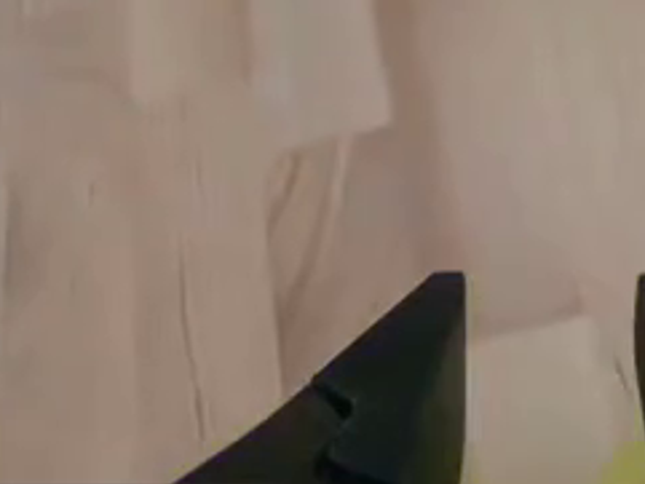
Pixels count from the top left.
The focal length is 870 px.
Question: Which is closest to the camera between the surface at [603, 258] and the surface at [445, 22]?
Answer: surface at [603, 258]

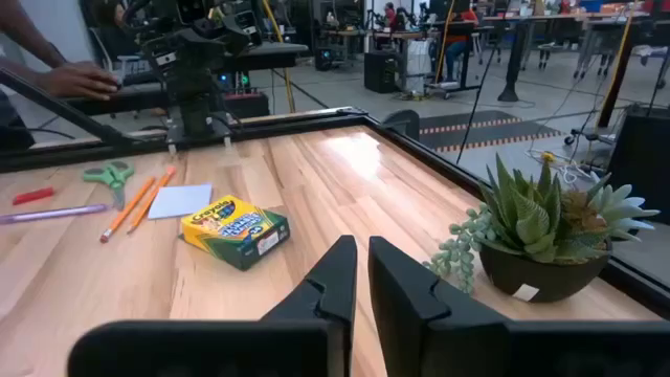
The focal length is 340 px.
Question: Which is closest to the camera between the surface at [587, 85] and the surface at [532, 225]?
Answer: surface at [532, 225]

